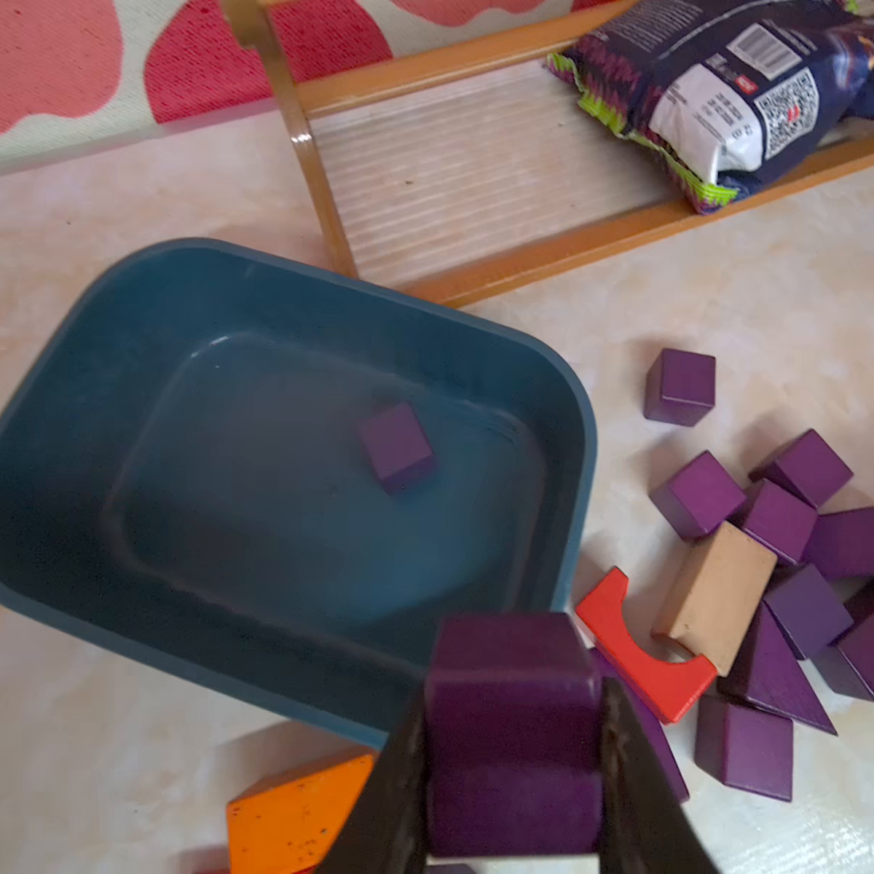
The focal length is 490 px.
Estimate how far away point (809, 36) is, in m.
0.265
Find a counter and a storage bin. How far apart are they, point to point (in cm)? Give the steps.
Counter: at (2, 718), depth ≈ 22.5 cm
Storage bin: at (54, 453), depth ≈ 22.3 cm
Gap in the image plane ≈ 11.8 cm
Depth gap = 22.5 − 22.3 = 0.2 cm
Straight-line distance = √(gap in the image plane² + depth gap²) = √(11.8² + 0.2²) = 11.8 cm
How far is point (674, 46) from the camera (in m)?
0.291
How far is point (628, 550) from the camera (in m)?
0.258
